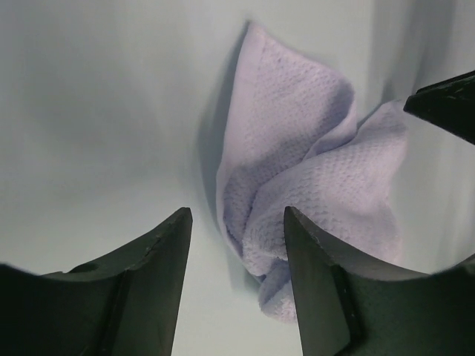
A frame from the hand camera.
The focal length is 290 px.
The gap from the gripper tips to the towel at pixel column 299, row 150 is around 8.8 cm.
